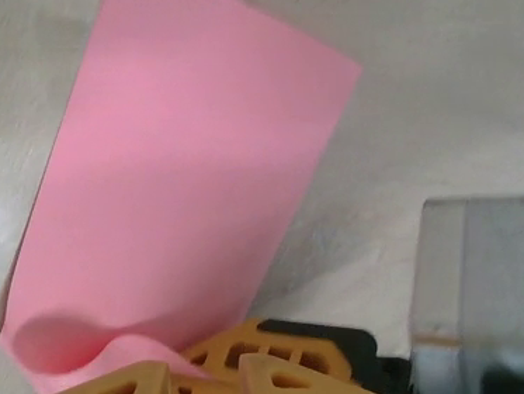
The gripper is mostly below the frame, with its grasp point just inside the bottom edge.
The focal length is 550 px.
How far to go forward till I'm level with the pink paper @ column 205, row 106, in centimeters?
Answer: 7.7 cm
